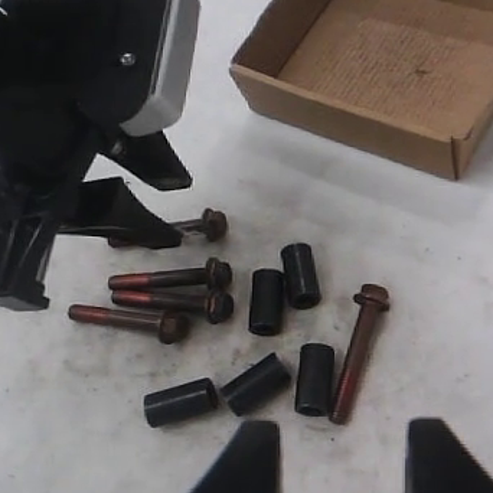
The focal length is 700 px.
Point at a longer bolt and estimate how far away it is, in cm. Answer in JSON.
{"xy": [358, 351], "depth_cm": 36.5}
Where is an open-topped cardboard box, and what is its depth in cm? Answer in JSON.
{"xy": [343, 118], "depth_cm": 41.0}
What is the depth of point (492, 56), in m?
0.45
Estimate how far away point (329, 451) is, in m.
0.35
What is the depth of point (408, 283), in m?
0.39
